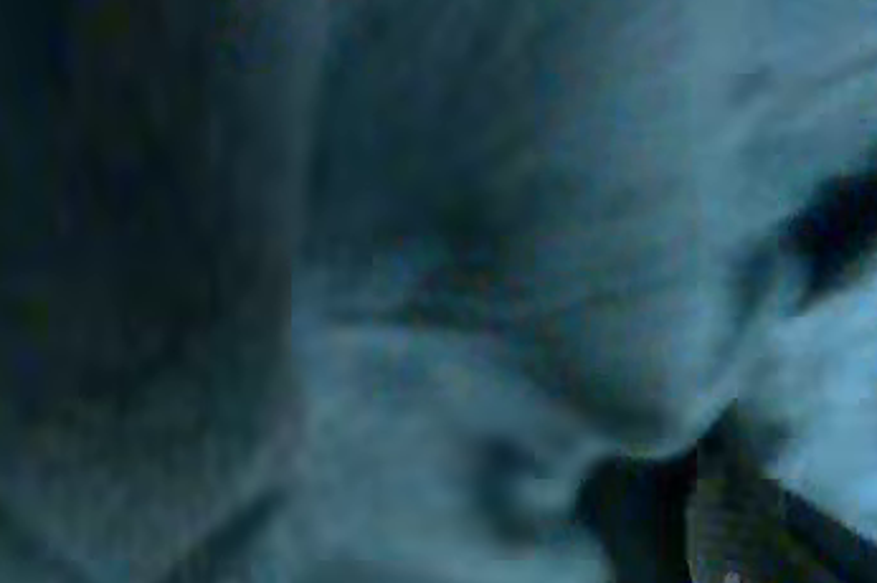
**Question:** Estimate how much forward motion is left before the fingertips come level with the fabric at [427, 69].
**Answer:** That'd be 27 mm.

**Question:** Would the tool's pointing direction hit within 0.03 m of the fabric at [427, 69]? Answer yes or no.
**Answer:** no

